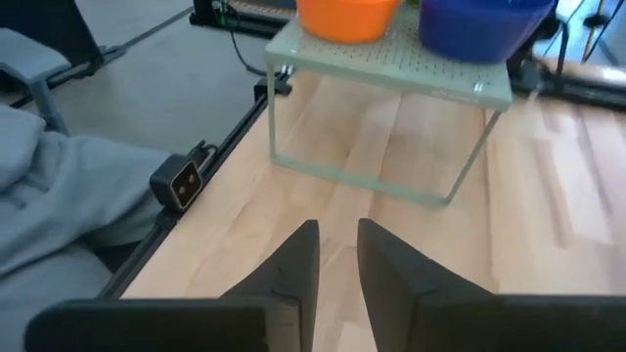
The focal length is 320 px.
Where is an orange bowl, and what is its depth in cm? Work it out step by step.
Pixel: (344, 21)
Edge pixels: (300, 22), (389, 22)
Size in pixels = 389 - 300 = 89 px
Actual size ≈ 9.4 cm
Depth = focal length × actual size / size in pixels = 320 × 9.4 / 89 = 33.8 cm
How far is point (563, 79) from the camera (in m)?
0.578
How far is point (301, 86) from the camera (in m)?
0.555
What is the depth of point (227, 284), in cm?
30.9
